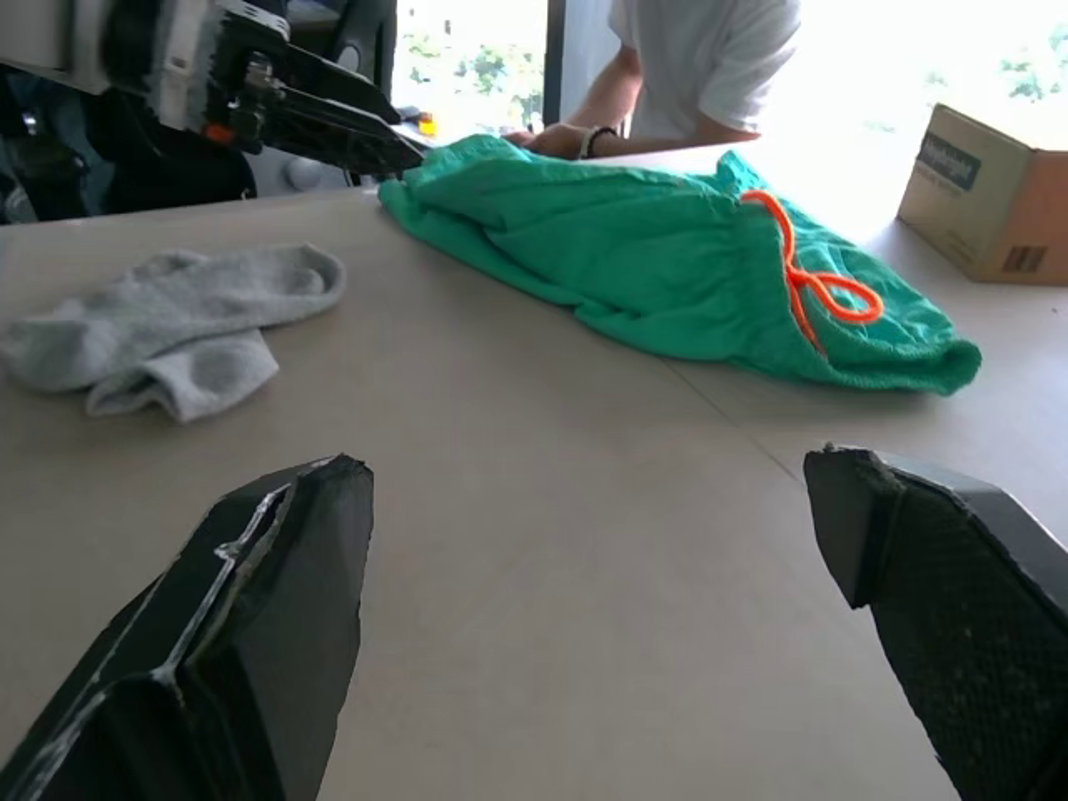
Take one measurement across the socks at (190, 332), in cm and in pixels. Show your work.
Real size ~ 16.4 cm
Edge pixels: (60, 393), (340, 263)
Apparent size = sqrt((340 - 60)**2 + (393 - 263)**2) = 309 px
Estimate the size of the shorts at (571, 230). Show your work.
Real size ~ 38.1 cm
Edge pixels: (380, 195), (921, 294)
Apparent size = sqrt((921 - 380)**2 + (294 - 195)**2) = 550 px
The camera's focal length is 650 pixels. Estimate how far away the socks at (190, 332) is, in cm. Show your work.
Depth = focal length * real size / apparent size = 650 * 16.4 / 309 = 34.5 cm
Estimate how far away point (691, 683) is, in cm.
19.4
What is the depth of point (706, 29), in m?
0.910
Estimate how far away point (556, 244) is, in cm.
41.3
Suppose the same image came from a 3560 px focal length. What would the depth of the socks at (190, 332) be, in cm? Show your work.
Depth = focal length * real size / apparent size = 3560 * 16.4 / 309 = 188.9 cm
